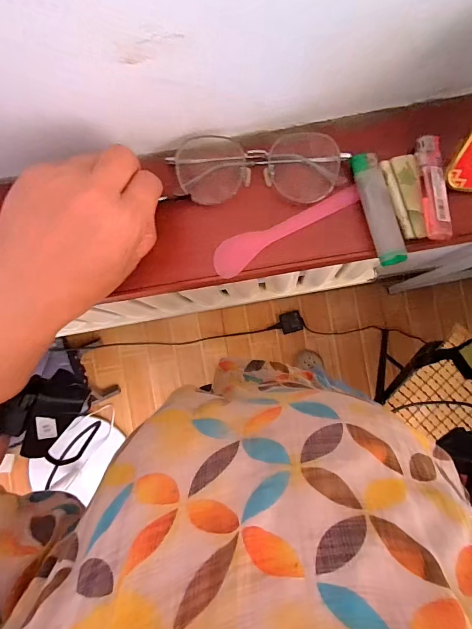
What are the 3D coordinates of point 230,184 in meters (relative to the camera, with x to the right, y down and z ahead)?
(-0.003, -0.100, 0.279)

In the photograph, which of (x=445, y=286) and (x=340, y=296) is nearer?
(x=445, y=286)

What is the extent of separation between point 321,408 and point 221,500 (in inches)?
4.03

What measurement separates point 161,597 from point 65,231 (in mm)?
200

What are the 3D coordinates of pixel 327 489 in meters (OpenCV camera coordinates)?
(0.057, 0.108, 0.207)

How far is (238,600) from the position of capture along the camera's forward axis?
15.8 cm

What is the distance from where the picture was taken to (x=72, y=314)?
0.239 m

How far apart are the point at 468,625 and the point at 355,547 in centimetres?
5.6

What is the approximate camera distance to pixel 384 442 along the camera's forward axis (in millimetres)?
236

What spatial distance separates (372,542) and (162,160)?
294mm

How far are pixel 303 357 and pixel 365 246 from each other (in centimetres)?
106.0

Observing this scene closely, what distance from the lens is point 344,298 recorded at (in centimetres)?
133.6

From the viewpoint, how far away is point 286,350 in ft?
4.303

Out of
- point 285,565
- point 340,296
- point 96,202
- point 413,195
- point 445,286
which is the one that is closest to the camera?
point 285,565

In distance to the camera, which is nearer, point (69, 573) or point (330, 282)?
point (69, 573)

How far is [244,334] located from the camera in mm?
1385

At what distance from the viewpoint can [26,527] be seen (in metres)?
0.270

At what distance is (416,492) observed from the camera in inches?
8.11

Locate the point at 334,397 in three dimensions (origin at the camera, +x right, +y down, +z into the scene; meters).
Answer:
(0.082, 0.068, 0.280)

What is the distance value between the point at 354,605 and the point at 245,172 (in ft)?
0.926

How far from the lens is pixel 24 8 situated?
0.607 metres

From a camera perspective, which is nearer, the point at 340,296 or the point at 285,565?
the point at 285,565

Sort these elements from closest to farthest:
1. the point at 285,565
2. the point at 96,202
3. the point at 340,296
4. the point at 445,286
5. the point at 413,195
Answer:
the point at 285,565 → the point at 96,202 → the point at 413,195 → the point at 445,286 → the point at 340,296
